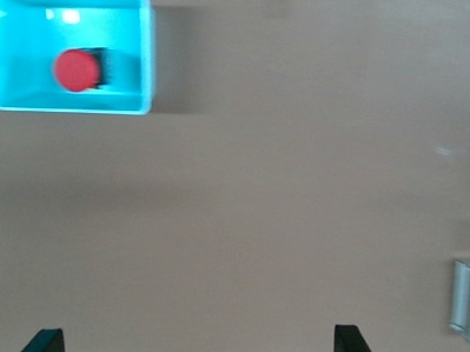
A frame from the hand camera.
**What distance separates the red cap from the camera? [inches] Tell me briefly.**
The red cap is at a depth of 16.2 in.

**How wide should I open the fingers to get around the red cap? [inches] Tell me briefly.**
The real-world width of the red cap is close to 1.6 in.

